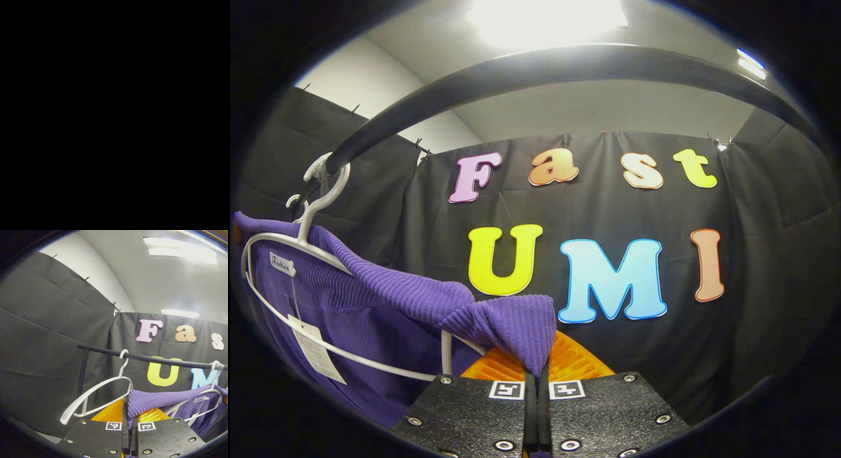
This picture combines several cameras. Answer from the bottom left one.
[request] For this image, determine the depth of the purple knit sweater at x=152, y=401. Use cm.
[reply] The depth is 10.2 cm.
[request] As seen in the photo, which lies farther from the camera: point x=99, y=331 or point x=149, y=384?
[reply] Point x=99, y=331, by depth.
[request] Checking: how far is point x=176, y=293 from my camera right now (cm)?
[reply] Approximately 161.5 cm.
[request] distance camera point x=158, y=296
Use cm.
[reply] About 194.8 cm.
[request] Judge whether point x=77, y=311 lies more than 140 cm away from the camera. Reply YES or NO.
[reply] NO
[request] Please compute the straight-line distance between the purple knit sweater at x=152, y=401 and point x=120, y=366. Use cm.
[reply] Looks like 86.4 cm.
